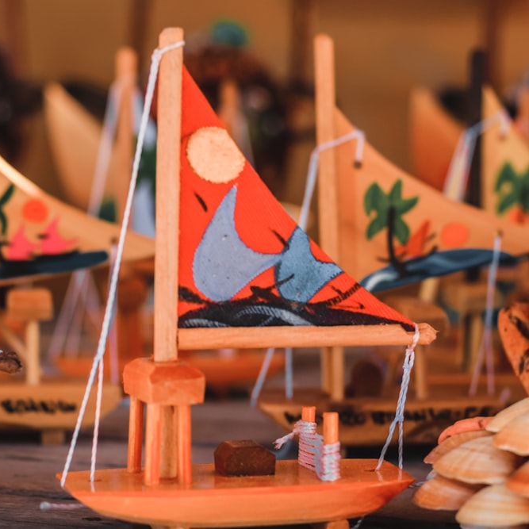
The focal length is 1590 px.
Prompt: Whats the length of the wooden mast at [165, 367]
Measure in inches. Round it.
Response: 6

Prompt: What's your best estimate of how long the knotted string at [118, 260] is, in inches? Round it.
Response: 6

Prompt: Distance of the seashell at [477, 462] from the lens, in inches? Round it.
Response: 19

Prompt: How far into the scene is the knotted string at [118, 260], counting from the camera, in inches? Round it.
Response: 20

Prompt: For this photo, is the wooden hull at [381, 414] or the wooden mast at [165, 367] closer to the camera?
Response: wooden mast

